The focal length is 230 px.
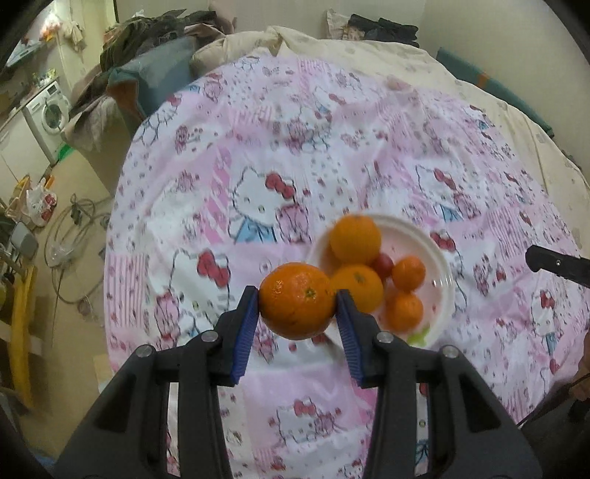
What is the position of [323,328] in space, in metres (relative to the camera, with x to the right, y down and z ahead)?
(0.014, 0.048, 0.111)

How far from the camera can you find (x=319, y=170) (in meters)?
0.356

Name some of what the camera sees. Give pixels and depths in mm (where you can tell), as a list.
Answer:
- cream blanket (424, 66): 773 mm
- small red fruit (384, 264): 262 mm
- washing machine (50, 111)
- white plate (441, 262): 267 mm

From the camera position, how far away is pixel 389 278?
273 mm

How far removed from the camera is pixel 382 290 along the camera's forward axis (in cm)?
22.8

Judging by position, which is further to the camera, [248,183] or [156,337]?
[248,183]

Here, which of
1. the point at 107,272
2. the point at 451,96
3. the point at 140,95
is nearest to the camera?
the point at 107,272

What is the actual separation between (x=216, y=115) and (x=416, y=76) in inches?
37.38

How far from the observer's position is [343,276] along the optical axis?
0.763 feet

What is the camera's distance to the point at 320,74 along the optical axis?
1.731 feet

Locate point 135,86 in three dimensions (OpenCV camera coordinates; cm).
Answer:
(-26.2, -24.5, 23.7)

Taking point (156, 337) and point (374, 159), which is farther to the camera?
point (374, 159)

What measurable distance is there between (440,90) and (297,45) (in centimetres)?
61.9

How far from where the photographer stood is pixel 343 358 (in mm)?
221

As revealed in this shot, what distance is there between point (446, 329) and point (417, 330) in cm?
4.6

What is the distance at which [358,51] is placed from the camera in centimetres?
84.8

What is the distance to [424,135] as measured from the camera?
16.11 inches

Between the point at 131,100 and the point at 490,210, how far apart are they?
674mm
